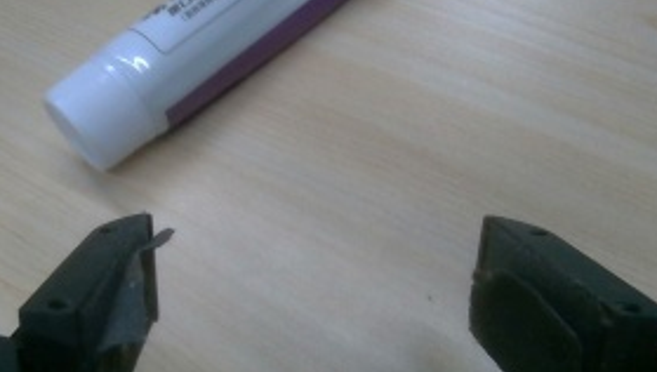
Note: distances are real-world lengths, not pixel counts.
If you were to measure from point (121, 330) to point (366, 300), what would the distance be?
0.245ft

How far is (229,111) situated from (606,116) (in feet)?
0.384

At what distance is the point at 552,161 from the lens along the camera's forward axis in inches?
6.29

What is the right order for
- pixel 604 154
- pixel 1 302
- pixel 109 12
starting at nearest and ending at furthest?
pixel 1 302, pixel 604 154, pixel 109 12

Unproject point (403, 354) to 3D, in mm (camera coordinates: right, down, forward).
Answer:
(18, 42, 129)

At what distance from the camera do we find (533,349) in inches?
3.17

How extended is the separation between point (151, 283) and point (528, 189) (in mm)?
111

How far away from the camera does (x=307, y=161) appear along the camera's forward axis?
0.158 m

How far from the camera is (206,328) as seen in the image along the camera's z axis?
0.427 ft

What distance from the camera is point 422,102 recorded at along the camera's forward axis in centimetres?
17.0

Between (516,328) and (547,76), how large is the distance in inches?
4.56

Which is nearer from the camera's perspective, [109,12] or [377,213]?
[377,213]

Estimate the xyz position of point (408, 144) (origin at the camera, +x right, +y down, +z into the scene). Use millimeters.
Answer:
(24, -12, 162)

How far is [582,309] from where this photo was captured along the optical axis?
0.071m

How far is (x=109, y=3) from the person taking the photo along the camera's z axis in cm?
19.5

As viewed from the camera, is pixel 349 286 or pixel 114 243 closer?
pixel 114 243

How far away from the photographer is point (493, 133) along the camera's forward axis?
16.5 cm

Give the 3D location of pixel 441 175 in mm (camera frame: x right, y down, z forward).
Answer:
(33, -3, 156)

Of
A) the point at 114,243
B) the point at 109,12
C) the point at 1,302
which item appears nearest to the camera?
the point at 114,243

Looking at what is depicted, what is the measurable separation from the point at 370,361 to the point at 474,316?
39 mm

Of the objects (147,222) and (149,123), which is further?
(149,123)

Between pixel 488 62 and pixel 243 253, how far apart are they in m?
0.104

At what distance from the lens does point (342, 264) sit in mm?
141
